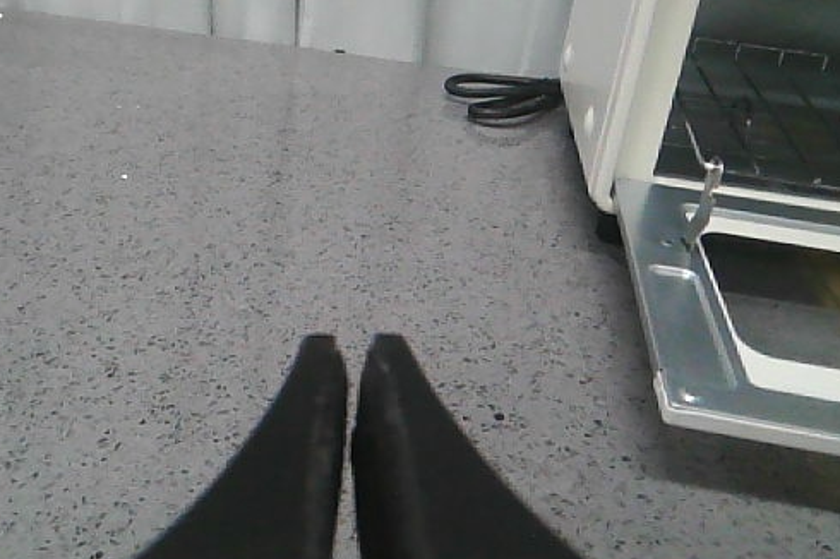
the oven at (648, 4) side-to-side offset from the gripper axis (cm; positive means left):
-13.0
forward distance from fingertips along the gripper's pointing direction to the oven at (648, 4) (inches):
10.5
